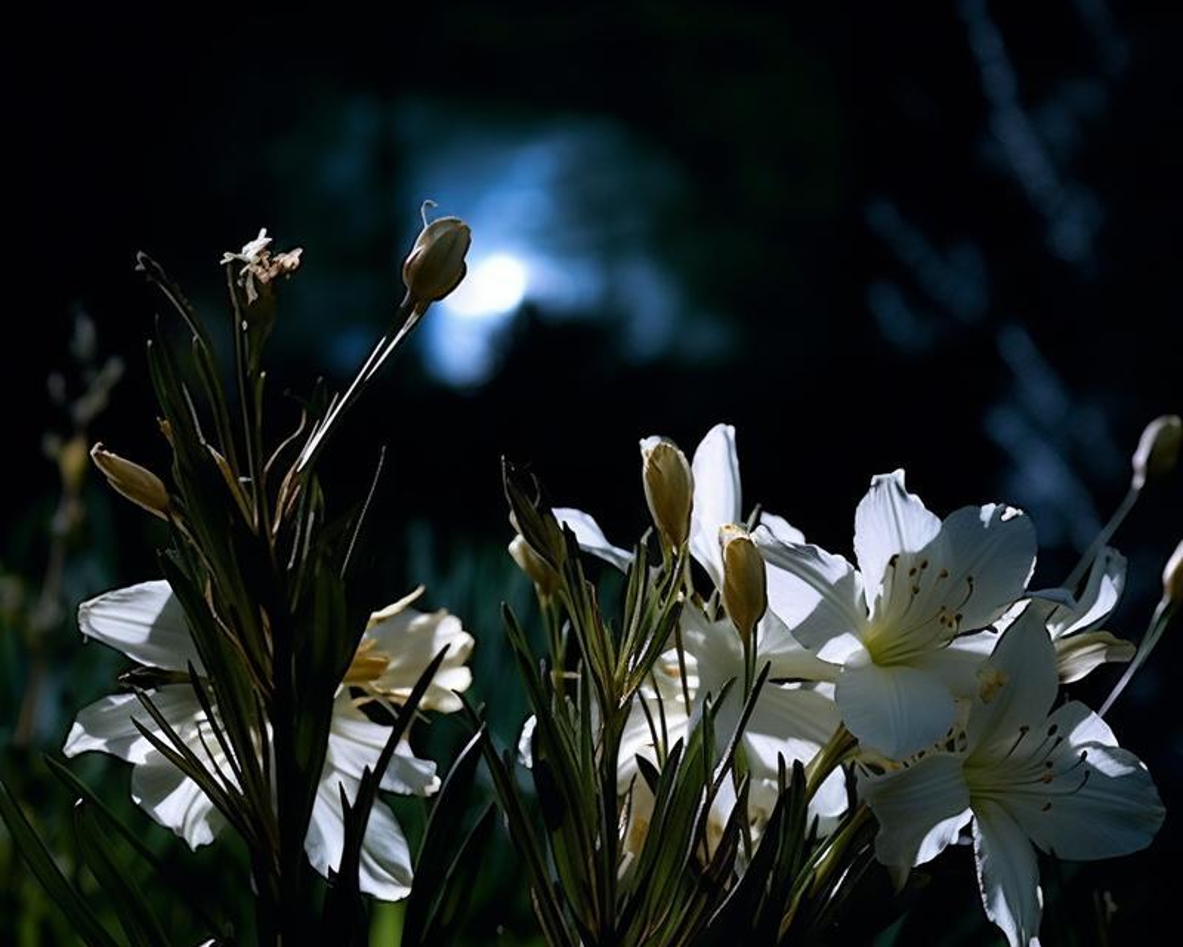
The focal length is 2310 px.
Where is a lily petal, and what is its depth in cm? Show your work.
Location: (1089, 795)
Opposite edges: (1061, 708), (1108, 857)
Span in the image = sqrt((1108 - 1061)^2 + (857 - 708)^2) = 156 px
Real span ≈ 4.9 cm
Depth = focal length * real span / span in the image = 2310 * 4.9 / 156 = 72.6 cm
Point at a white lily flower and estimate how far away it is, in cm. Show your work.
Location: (349, 727)
Opposite edges: (83, 709), (432, 762)
Span in the image = sqrt((432 - 83)^2 + (762 - 709)^2) = 353 px
Real span ≈ 10.9 cm
Depth = focal length * real span / span in the image = 2310 * 10.9 / 353 = 71.3 cm
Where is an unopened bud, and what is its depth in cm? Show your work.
Location: (743, 580)
Opposite edges: (735, 526), (750, 639)
Span in the image = sqrt((750 - 735)^2 + (639 - 526)^2) = 114 px
Real span ≈ 3.4 cm
Depth = focal length * real span / span in the image = 2310 * 3.4 / 114 = 68.9 cm
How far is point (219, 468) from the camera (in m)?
0.667
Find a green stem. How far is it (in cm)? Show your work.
Location: (1142, 650)
Opposite edges: (1102, 715), (1171, 602)
Span in the image = sqrt((1171 - 1102)^2 + (715 - 602)^2) = 132 px
Real span ≈ 4.7 cm
Depth = focal length * real span / span in the image = 2310 * 4.7 / 132 = 82.2 cm
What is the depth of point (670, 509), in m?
0.707
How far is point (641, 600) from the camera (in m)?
0.715
